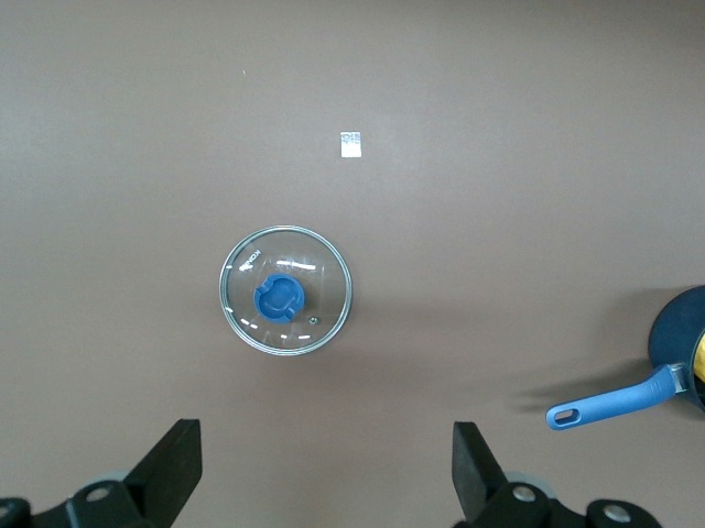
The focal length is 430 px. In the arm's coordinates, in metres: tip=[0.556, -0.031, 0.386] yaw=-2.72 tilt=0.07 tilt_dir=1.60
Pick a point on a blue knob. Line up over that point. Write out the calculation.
Blue knob: at (280, 297)
Spot straight below the gripper: (356, 270)
Gap right in the image ≈ -0.091 m
Gap up in the image ≈ -0.024 m
Image right, in the arm's axes = (cos(yaw), sin(yaw)) = (cos(-2.72), sin(-2.72)) = (-0.912, -0.409)
Image up, in the arm's axes = (-sin(yaw), cos(yaw)) = (0.409, -0.912)
Move = gap right * image right + gap up * image up = -0.091 * (-0.912, -0.409) + (-0.024) * (0.409, -0.912) = (0.073, 0.059) m
New position = tip + move = (0.556, -0.031) + (0.073, 0.059) = (0.629, 0.028) m
Distance to move = sqrt(0.073^2 + 0.059^2) = 0.094 m
Lined up before the move (within 0.02 m)? 0.094 >= 0.02, so no
